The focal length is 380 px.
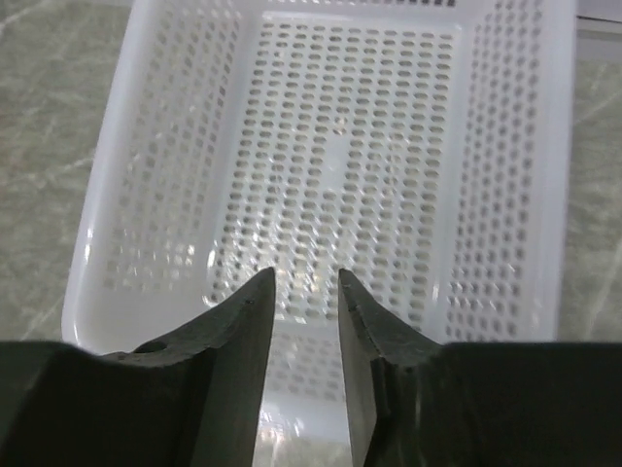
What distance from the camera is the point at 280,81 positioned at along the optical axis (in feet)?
1.121

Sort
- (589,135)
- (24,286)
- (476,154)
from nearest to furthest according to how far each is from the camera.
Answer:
(476,154)
(589,135)
(24,286)

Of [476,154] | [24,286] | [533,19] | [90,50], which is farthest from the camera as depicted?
[90,50]

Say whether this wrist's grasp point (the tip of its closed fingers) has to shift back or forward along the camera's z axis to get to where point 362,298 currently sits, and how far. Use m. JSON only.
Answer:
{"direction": "back", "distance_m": 0.038}

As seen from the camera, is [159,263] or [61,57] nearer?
[159,263]

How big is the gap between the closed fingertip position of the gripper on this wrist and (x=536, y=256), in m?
0.127

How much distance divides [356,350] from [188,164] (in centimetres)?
25.7

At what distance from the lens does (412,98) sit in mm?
325

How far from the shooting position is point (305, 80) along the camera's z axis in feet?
1.112

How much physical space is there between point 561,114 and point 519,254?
0.078 metres

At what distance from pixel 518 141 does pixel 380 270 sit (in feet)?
0.438

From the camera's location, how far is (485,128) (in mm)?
274

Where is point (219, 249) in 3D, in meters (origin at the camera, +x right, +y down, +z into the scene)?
(-0.084, 0.015, 0.324)

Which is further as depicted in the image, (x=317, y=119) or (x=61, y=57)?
(x=61, y=57)

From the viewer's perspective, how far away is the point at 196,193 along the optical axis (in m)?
0.309

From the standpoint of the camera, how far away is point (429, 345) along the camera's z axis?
7.8cm

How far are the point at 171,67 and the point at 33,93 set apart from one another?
205mm

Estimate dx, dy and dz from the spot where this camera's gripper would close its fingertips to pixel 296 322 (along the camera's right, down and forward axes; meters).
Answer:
(-0.012, 0.054, 0.157)

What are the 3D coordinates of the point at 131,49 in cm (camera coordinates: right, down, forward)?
(-11.8, -11.5, 23.8)

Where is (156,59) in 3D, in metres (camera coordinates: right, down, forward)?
(-0.108, -0.114, 0.252)

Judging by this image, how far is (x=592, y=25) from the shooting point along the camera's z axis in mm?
318

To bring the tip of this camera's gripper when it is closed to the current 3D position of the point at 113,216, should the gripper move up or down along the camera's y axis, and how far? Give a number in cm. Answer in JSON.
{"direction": "up", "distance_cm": 2.8}

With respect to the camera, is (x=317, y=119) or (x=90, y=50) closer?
(x=317, y=119)

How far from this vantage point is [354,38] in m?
0.342

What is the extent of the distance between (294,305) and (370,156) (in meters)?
0.139

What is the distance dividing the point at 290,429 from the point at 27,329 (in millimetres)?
277

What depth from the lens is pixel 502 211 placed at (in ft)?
0.762
